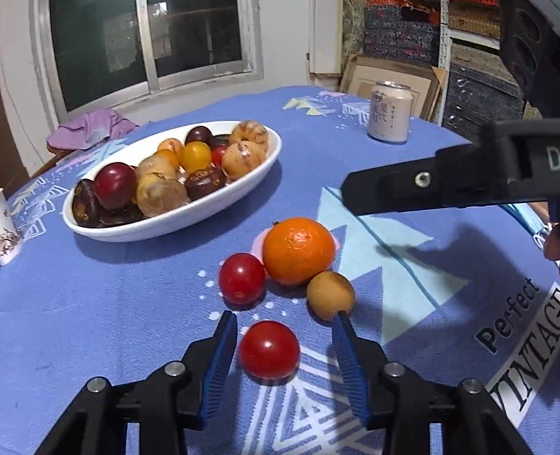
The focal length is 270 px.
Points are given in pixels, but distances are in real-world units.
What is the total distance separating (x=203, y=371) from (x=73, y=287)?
18.7cm

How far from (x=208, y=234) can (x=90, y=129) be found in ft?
3.319

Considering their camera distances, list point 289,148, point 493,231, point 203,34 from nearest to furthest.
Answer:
point 493,231
point 289,148
point 203,34

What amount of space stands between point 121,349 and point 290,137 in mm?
347

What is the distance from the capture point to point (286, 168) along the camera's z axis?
304 millimetres

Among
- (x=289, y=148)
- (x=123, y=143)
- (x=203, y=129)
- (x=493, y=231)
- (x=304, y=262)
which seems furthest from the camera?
(x=123, y=143)

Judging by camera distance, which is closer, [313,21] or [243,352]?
[243,352]

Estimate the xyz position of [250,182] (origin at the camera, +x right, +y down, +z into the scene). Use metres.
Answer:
(-0.025, -0.037, 0.221)

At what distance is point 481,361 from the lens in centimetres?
11.3

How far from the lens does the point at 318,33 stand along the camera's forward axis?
1.252 m

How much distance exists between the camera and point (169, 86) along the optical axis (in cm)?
122.3

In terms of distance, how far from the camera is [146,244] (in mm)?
214

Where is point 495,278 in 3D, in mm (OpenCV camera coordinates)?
(171, 36, 159)

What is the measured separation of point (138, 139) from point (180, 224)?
35.2cm

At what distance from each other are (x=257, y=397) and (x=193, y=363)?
5.9cm

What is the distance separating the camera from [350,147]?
351 mm

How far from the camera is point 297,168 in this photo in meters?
0.305

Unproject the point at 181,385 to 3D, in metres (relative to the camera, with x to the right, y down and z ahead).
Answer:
(-0.030, 0.047, 0.067)

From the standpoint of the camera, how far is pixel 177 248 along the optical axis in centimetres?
20.8

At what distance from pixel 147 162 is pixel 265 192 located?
12.2cm

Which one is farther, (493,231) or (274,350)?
(493,231)

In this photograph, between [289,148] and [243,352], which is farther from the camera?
[289,148]

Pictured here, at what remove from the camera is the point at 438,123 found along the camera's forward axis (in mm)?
1065
